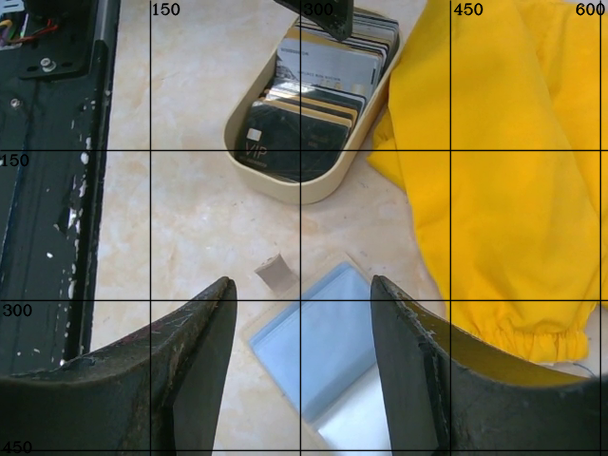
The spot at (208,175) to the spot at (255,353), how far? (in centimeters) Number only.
16.3
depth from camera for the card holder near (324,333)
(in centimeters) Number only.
29.3
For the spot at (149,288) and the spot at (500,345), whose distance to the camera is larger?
spot at (149,288)
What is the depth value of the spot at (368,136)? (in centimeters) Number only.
36.5
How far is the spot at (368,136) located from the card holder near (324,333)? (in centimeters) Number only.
17.8
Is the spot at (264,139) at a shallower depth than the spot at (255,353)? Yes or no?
No.
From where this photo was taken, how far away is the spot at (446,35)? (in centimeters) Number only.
31.6
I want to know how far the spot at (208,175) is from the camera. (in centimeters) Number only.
36.7
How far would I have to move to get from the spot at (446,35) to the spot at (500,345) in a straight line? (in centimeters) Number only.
23.5
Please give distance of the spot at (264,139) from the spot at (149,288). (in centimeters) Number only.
15.4
